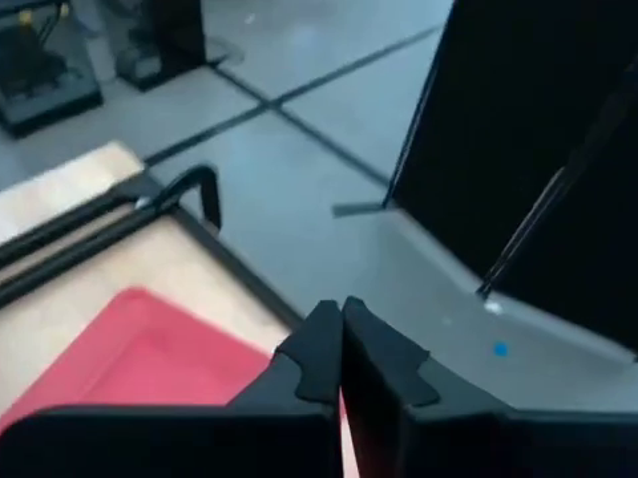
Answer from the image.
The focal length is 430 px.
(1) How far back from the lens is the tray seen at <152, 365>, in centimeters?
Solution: 45.6 centimeters
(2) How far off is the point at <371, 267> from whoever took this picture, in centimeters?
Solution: 176.2 centimeters
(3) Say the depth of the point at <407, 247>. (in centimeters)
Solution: 184.8 centimeters
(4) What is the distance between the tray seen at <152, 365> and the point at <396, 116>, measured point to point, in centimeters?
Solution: 231.5 centimeters
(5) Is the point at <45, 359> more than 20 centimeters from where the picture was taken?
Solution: yes
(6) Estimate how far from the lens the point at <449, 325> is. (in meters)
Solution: 1.618 meters
